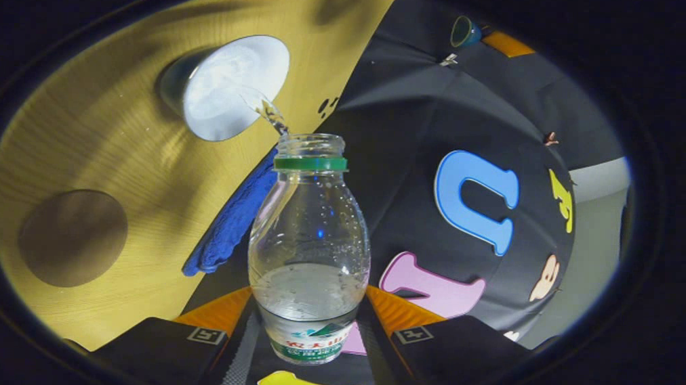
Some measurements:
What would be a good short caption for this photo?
Pouring from a cup into a bottle
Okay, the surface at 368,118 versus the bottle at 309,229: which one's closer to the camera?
The bottle at 309,229.
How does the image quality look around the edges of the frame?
The edges are dark and the view is curved, as if through a fisheye lens.
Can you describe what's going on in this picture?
A gripper holds a clear plastic bottle with a green neck ring while liquid pours toward its mouth from a white cup, with a wood-grain surface on one side and a black surface with colourful letter shapes on the other.
